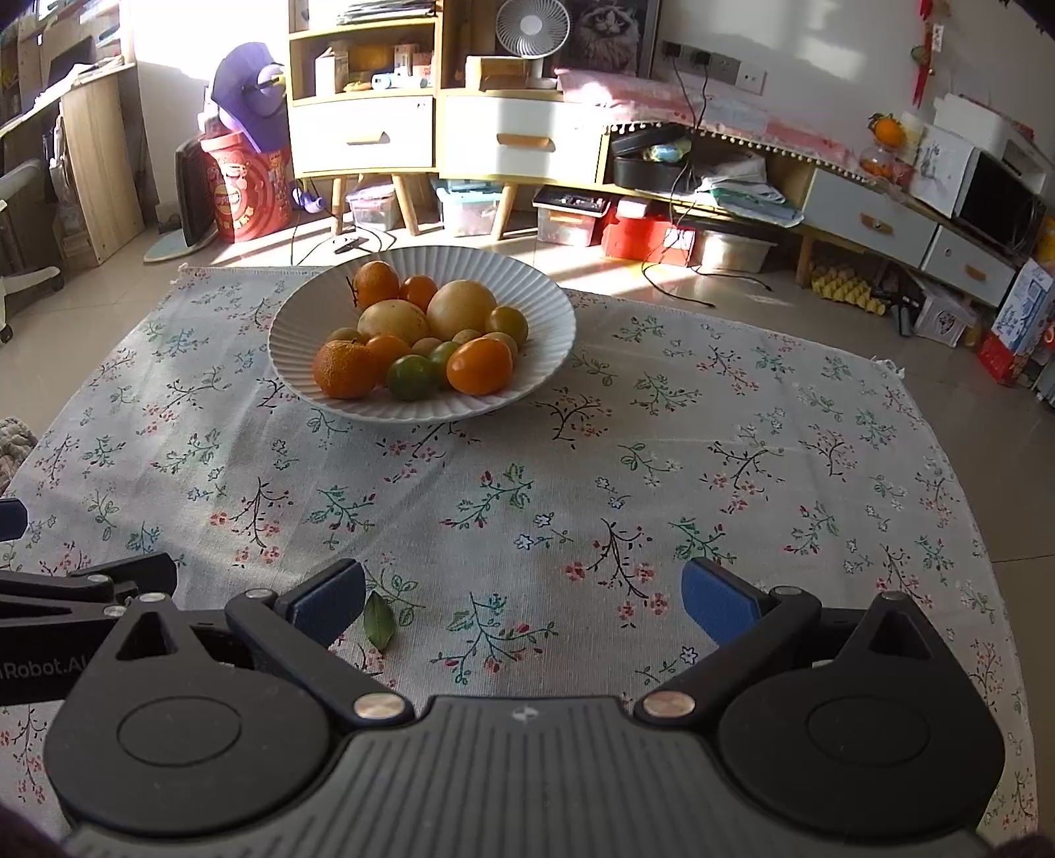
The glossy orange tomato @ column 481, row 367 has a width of 4 cm.
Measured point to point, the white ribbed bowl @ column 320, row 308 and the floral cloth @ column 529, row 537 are 23 cm apart.
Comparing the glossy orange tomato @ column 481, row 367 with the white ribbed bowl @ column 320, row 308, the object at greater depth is the white ribbed bowl.
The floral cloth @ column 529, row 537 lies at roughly 25 cm from the camera.
